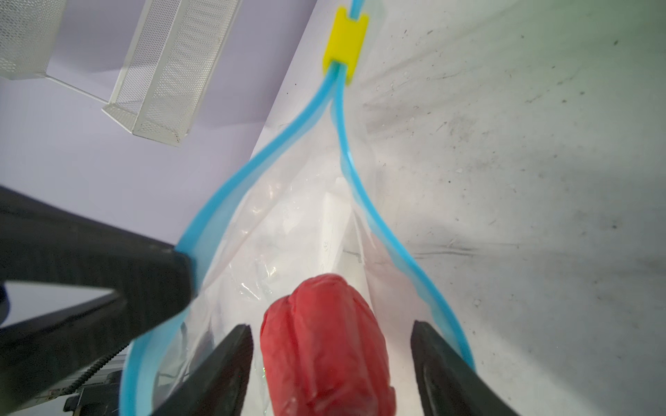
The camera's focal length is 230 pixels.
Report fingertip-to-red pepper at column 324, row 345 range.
About 1.5 centimeters.

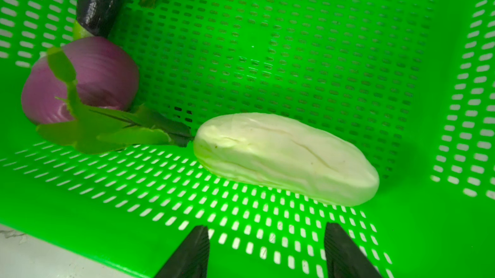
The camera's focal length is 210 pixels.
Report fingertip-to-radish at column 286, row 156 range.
About 5.4 centimeters.

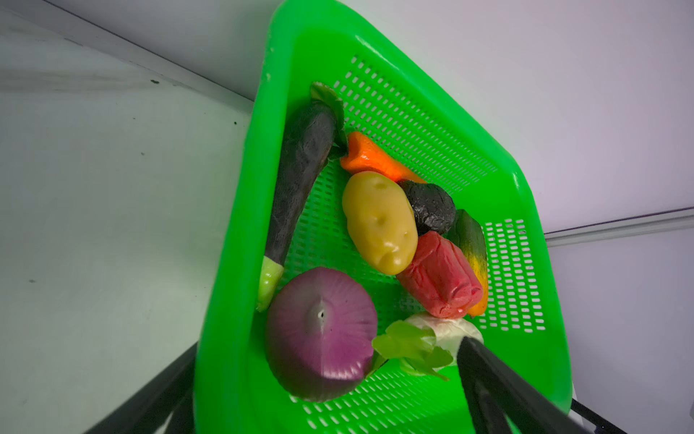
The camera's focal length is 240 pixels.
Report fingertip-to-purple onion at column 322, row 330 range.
About 4.2 centimeters.

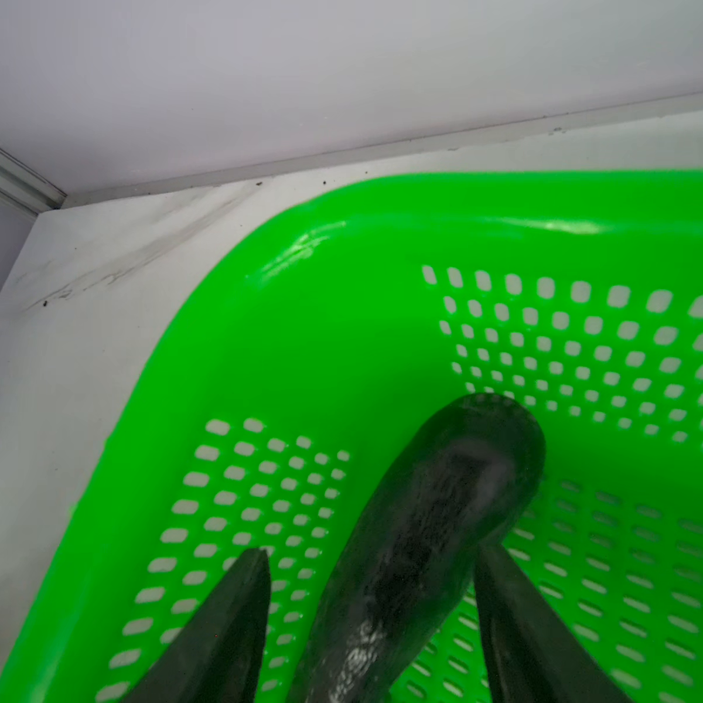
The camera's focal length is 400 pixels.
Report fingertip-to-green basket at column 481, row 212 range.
About 8.2 centimeters.

